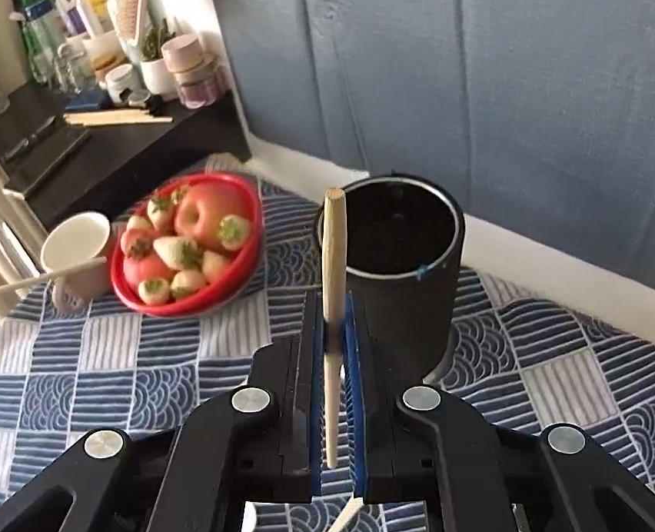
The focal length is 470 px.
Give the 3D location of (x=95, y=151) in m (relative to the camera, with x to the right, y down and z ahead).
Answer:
(-0.352, -0.164, 0.640)

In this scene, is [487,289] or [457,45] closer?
[457,45]

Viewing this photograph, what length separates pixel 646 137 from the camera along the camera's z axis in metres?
0.32

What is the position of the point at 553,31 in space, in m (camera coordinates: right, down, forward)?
(0.182, -0.178, 0.309)

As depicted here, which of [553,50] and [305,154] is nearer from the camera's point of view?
[553,50]

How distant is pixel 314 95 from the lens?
561mm

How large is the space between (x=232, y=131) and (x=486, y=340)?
504 millimetres

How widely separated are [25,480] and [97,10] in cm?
76.7

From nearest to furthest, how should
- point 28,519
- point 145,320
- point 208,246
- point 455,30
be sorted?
point 28,519
point 455,30
point 208,246
point 145,320

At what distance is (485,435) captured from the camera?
0.07 m

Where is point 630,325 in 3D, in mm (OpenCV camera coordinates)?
(304, 72, 408)

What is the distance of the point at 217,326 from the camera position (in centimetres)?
48.7

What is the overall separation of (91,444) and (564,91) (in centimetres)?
40.0

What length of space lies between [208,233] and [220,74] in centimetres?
34.0

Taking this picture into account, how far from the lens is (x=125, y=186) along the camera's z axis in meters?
0.61

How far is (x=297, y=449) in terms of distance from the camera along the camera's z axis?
0.08 m

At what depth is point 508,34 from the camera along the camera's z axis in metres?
0.34

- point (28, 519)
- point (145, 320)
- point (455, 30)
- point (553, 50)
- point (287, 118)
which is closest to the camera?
point (28, 519)

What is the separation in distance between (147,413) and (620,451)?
43.1cm

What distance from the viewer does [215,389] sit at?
17.25 inches

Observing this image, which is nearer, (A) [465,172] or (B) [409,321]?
(B) [409,321]

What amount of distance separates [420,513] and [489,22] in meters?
0.41

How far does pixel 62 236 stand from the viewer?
521mm
